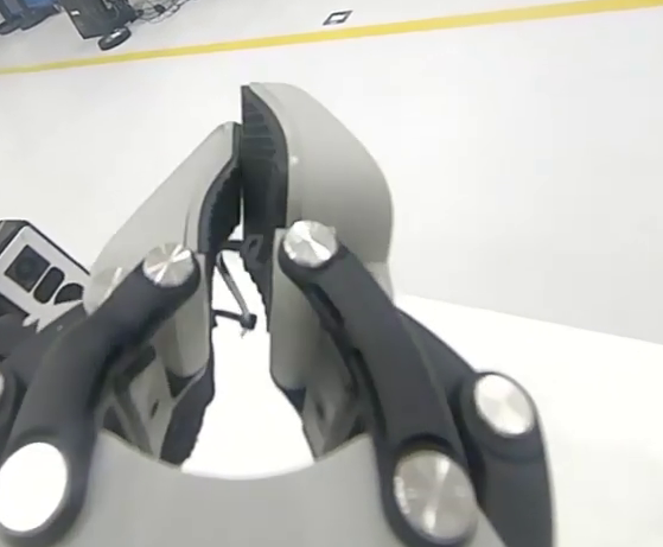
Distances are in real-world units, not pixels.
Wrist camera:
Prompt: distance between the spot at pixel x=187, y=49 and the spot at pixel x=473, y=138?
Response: approximately 6 feet

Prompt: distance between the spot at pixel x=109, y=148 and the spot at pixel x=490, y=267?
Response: approximately 6 feet

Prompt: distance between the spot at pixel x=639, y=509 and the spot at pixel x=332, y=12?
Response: approximately 8 feet

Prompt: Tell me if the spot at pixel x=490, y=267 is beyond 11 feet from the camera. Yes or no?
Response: no

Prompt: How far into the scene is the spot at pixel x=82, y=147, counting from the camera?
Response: approximately 8 feet

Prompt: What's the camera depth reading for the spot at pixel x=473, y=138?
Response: approximately 5 feet

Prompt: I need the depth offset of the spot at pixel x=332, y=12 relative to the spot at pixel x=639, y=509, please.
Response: approximately 7 feet

